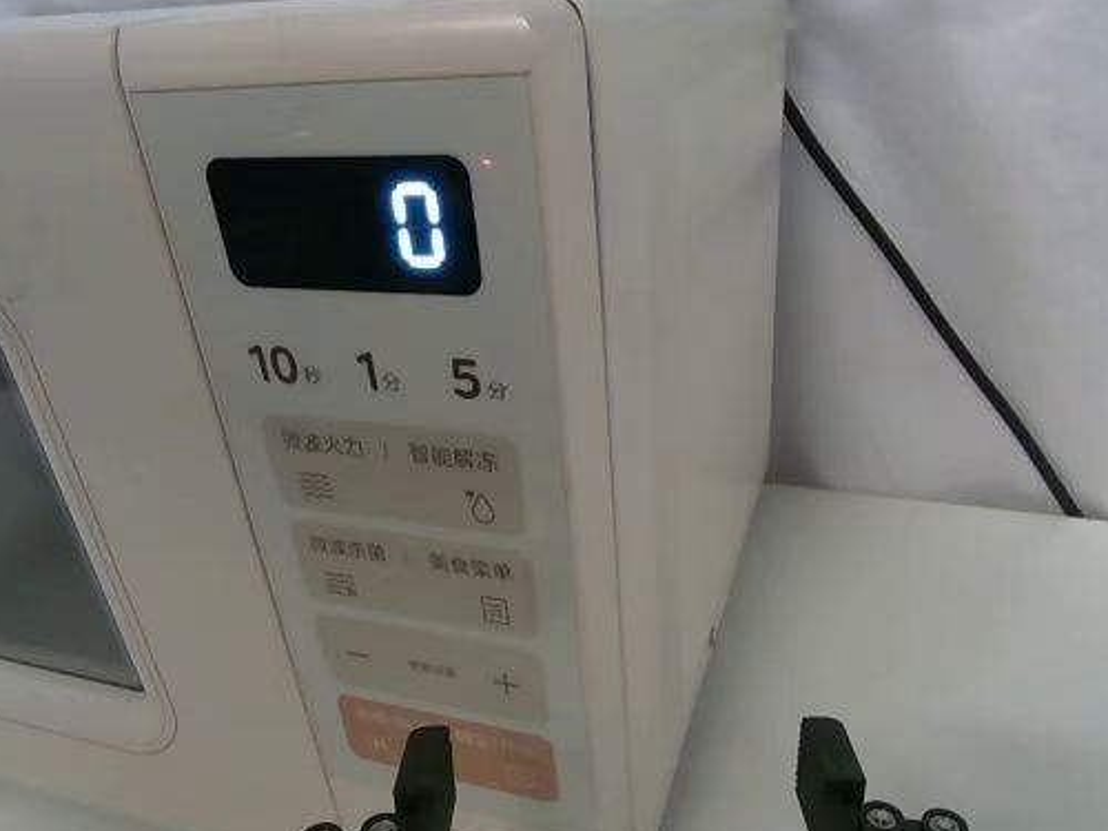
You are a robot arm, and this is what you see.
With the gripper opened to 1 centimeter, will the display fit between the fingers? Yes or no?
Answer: No
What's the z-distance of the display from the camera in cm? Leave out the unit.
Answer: 15.4
